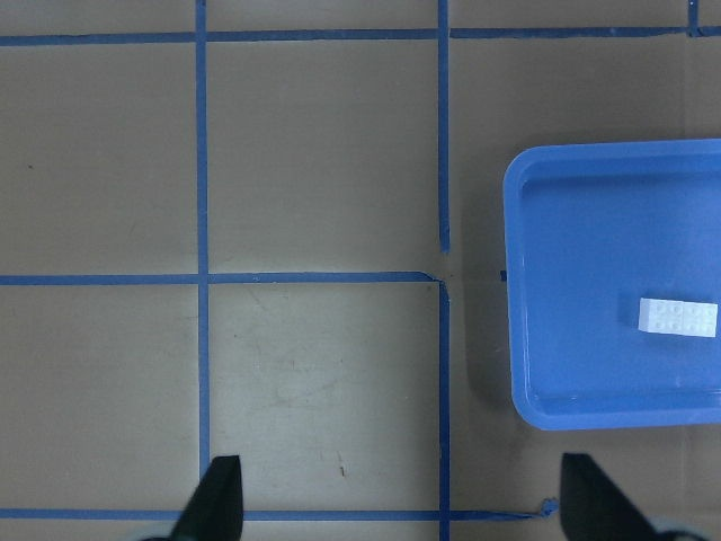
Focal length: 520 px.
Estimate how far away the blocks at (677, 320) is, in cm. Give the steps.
True span ~ 3.4 cm
Edges: (676, 335), (679, 300)
Span in pixels = sqrt((679 - 676)**2 + (335 - 300)**2) = 35 px
Distance = focal length * true span / span in pixels = 520 * 3.4 / 35 = 50.5 cm
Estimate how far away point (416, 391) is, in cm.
52.2
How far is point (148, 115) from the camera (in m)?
0.52
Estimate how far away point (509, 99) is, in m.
0.52
